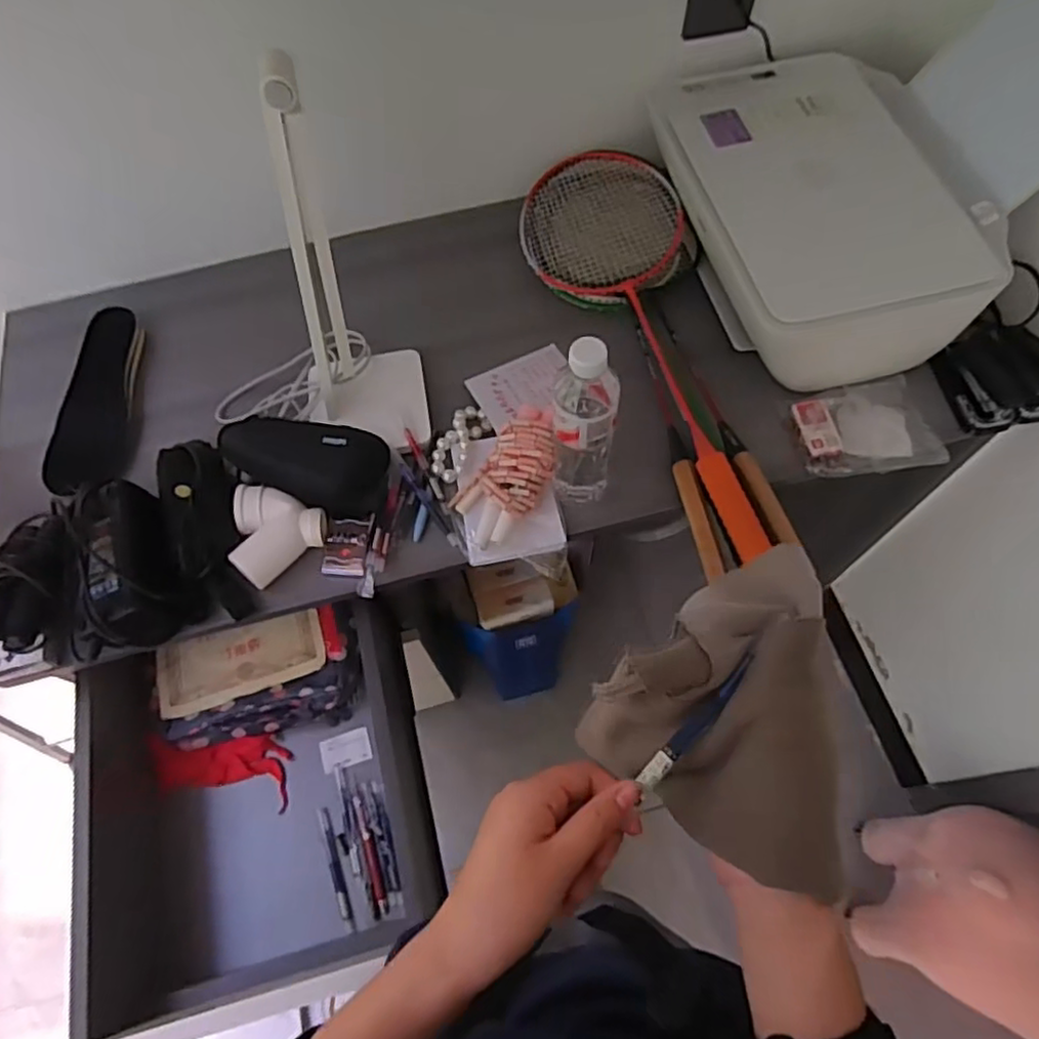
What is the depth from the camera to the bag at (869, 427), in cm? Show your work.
Edges: (807, 468), (940, 439)
Physical span across the line of sight ≈ 15.8 cm
Span in pixels = √((940 - 807)² + (468 - 439)²) = 136 px
Focal length ≈ 680 px
Distance from the camera = focal length · physical span / span in pixels = 680 · 15.8 / 136 = 79.0 cm
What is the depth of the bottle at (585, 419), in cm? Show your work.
Edges: (594, 336), (573, 501)
Physical span across the line of sight ≈ 16.0 cm
Span in pixels = √((594 - 573)² + (501 - 336)²) = 166 px
Distance from the camera = focal length · physical span / span in pixels = 680 · 16.0 / 166 = 65.5 cm
